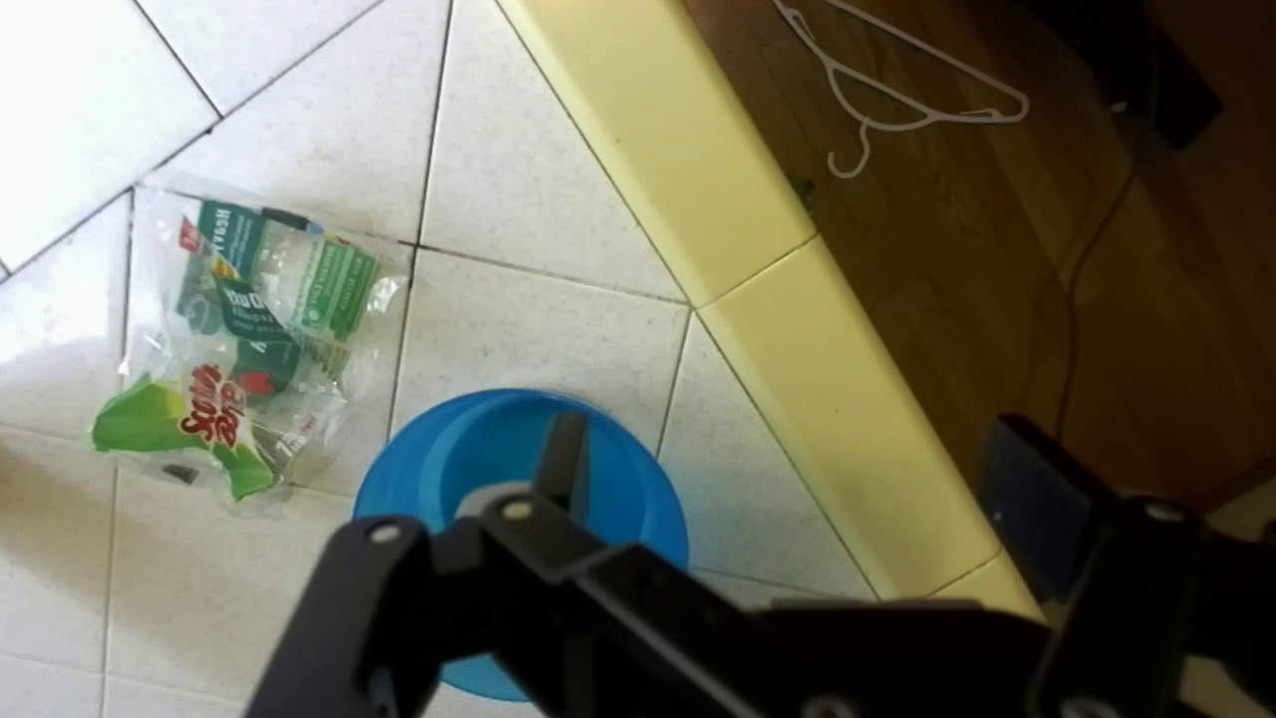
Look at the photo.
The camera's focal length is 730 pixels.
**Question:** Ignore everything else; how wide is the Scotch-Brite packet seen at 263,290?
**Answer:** approx. 94 mm

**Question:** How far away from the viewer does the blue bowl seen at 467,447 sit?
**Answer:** approx. 296 mm

